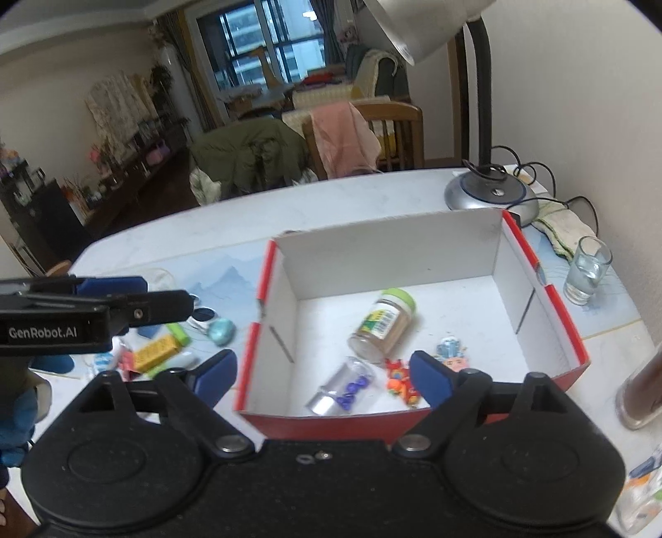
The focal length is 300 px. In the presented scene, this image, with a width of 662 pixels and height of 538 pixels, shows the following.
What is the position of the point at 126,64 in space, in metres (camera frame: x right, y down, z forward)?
(-2.682, -2.947, 2.715)

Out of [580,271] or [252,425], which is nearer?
[252,425]

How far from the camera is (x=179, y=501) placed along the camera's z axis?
38 millimetres

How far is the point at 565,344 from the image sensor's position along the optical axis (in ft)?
0.651

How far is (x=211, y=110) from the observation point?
413.7 cm

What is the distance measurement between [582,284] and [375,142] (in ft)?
3.211

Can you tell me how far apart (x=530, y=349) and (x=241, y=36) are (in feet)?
17.257

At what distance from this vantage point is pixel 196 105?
13.132 feet

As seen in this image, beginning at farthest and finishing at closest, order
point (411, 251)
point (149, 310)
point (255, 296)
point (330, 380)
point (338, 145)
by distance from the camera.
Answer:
point (338, 145)
point (255, 296)
point (411, 251)
point (330, 380)
point (149, 310)

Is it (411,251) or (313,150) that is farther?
(313,150)

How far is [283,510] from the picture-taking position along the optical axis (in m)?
0.039

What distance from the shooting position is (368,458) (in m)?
0.053

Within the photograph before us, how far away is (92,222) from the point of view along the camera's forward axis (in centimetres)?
228.8

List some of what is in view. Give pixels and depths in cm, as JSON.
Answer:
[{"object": "red box", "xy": [557, 306], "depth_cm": 21.4}, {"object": "green block", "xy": [180, 333], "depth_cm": 41.0}, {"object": "green lid", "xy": [401, 297], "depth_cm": 33.5}, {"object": "yellow block", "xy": [155, 352], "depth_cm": 37.4}, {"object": "folded cloth", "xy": [563, 232], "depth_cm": 38.4}]

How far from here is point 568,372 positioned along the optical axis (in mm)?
170

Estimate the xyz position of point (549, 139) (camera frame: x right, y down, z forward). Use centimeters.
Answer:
(50.5, -32.1, 50.2)

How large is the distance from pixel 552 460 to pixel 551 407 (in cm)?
3.4

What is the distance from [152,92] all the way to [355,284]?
473.8 cm
